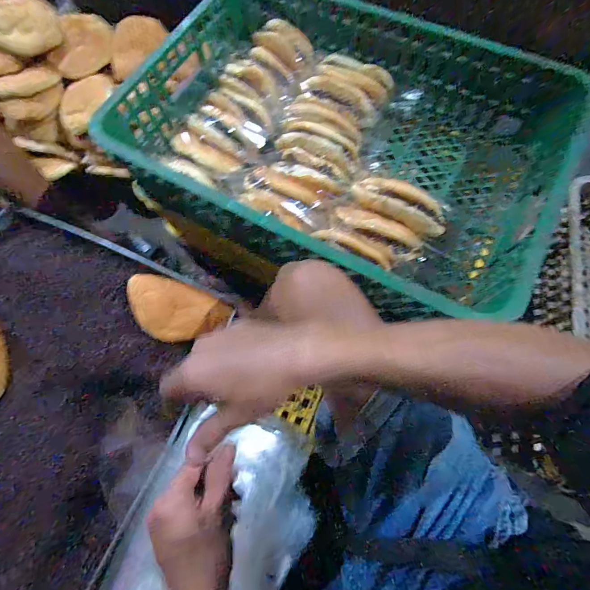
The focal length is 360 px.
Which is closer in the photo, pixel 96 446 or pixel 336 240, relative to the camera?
pixel 336 240

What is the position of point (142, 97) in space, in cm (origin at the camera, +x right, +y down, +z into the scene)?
(-24.0, -31.1, 54.8)

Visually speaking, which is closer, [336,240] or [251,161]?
[336,240]

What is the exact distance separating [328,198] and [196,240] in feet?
0.644

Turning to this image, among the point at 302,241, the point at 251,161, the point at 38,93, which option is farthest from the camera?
the point at 38,93

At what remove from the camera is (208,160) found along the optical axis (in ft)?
1.843

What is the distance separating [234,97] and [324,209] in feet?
0.895

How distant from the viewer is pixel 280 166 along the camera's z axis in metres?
0.547

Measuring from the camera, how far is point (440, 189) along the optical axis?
61.5 cm

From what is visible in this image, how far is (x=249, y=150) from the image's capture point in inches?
22.42

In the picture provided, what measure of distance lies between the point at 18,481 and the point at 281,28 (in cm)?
78.0

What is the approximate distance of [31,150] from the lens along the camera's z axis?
767 millimetres

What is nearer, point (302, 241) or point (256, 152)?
point (302, 241)

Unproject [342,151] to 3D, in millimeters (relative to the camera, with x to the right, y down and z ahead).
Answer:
(71, -217, 527)

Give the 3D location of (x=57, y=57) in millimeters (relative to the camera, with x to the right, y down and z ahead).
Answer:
(-530, -533, 777)

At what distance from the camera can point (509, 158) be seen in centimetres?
53.7

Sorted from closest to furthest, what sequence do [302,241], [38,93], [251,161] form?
[302,241]
[251,161]
[38,93]

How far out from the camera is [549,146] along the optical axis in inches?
19.27

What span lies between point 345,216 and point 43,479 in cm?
53.1

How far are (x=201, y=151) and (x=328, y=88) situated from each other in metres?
0.230

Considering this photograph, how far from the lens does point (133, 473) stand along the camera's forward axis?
53.1 cm

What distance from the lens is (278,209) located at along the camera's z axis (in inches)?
20.06

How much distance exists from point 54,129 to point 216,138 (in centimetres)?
48.7
